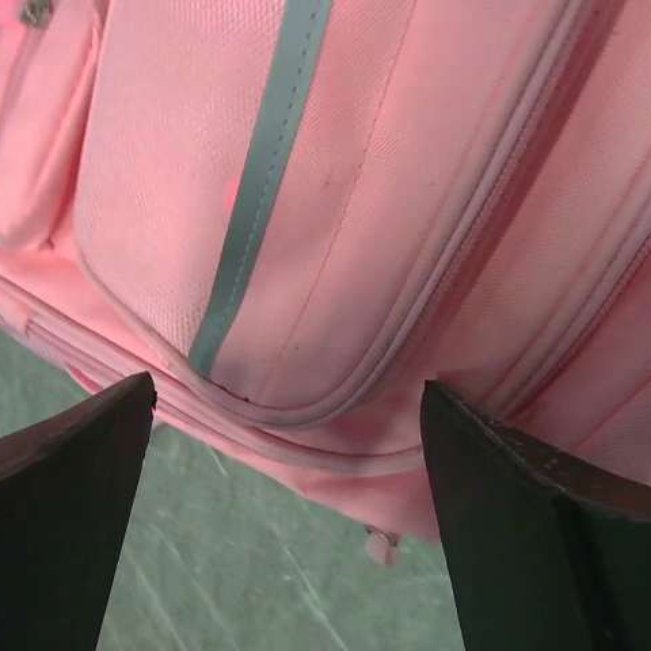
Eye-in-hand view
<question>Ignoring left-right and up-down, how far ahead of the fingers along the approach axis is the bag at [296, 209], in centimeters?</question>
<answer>2.0 cm</answer>
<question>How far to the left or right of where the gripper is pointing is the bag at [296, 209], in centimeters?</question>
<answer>Right 0.3 cm</answer>
